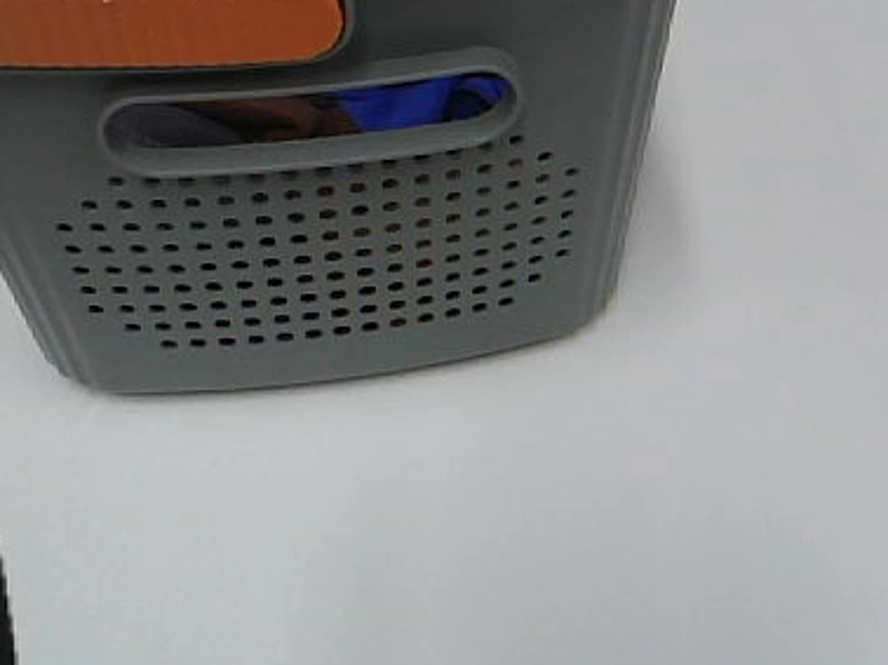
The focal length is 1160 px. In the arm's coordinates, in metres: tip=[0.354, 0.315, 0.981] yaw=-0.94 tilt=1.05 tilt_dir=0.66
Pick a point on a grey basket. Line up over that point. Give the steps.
Grey basket: pixel (367, 254)
Spot straight below the gripper: below the picture
Offset right in the picture ≈ -0.039 m
Offset up in the picture ≈ 0.208 m
Picture right, in the arm's axes = (cos(yaw), sin(yaw)) = (cos(-0.94), sin(-0.94)) = (0.590, -0.808)
Picture up, in the arm's axes = (-sin(yaw), cos(yaw)) = (0.808, 0.590)
Move = offset right × picture right + offset up × picture up = -0.039 × (0.590, -0.808) + 0.208 × (0.808, 0.590) = (0.145, 0.154) m
Target = tip + move = (0.354, 0.315) + (0.145, 0.154) = (0.499, 0.469) m
Distance to move = √(0.145² + 0.154²) = 0.212 m
Lined up before the move (within 0.02 m)? 0.212 ≥ 0.02, so no
